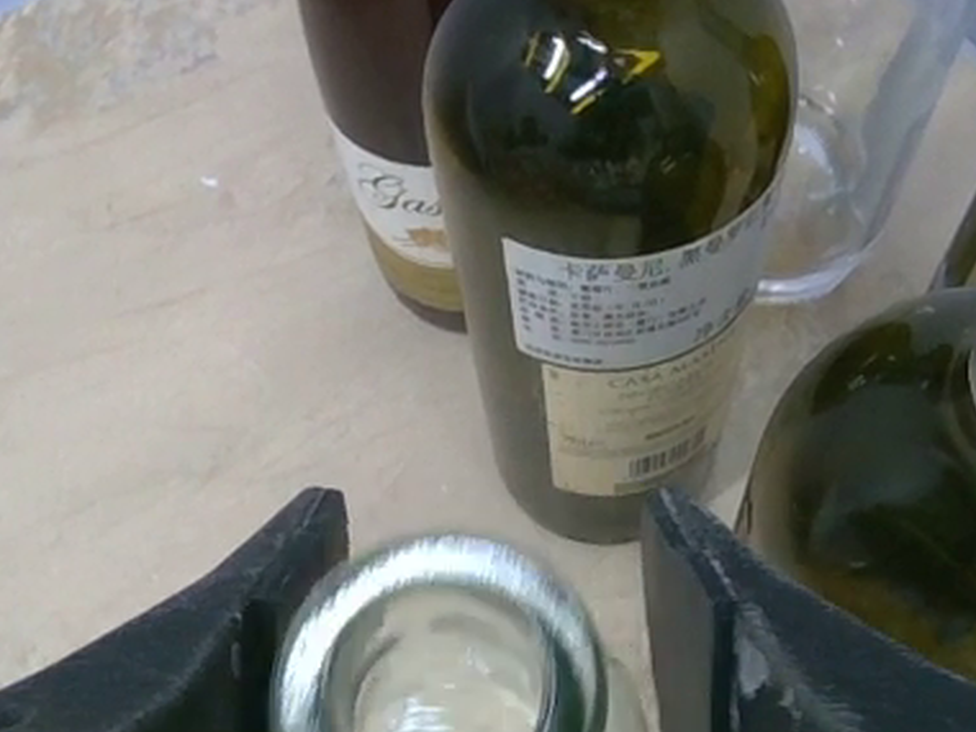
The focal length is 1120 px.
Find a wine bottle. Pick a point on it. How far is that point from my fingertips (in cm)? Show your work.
Where the fingertips would meet: pixel (494, 512), depth ≈ 15.0 cm
Wine bottle: pixel (610, 65), depth ≈ 19.1 cm
Ahead = object depth − fingertip depth = 19.1 − 15.0 = 4.1 cm
Right of the fingertips ≈ 1.9 cm
Down from the fingertips ≈ -7.2 cm
Total distance = √(ahead² + right² + down²) = √(4.1² + 1.9² + (-7.2)²) = 8.5 cm
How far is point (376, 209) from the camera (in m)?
0.34
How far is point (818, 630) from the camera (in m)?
0.10
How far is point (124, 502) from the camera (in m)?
0.39
